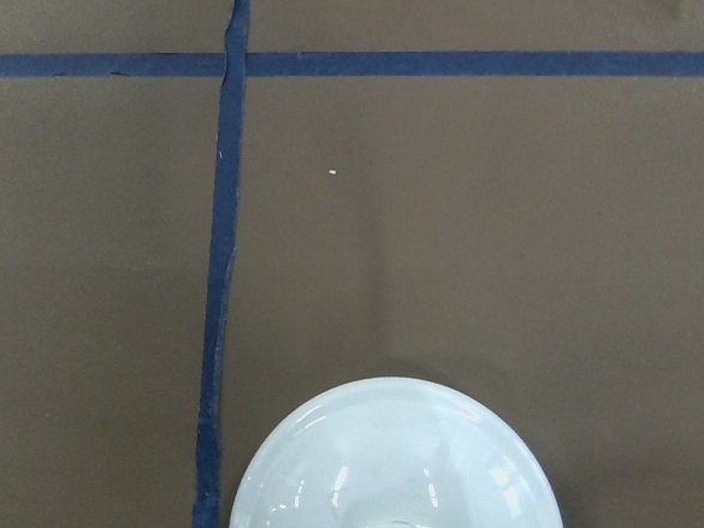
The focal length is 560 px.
**camera to the surface at (572, 379) distance pls
A: 9.5 centimeters
B: 19.2 centimeters
C: 4.7 centimeters**
B: 19.2 centimeters

**How far are the surface at (220, 520) and the surface at (45, 458) from each other?
A: 4.2 centimeters
B: 11.2 centimeters
C: 18.4 centimeters
D: 6.9 centimeters**
D: 6.9 centimeters

**Between the surface at (429, 122) and the surface at (3, 208), how far is it?
A: 16.7 centimeters
B: 10.9 centimeters**
A: 16.7 centimeters

**From where this photo was taken, how far away is the surface at (220, 520)?
A: 30.4 centimeters
B: 19.5 centimeters**
B: 19.5 centimeters

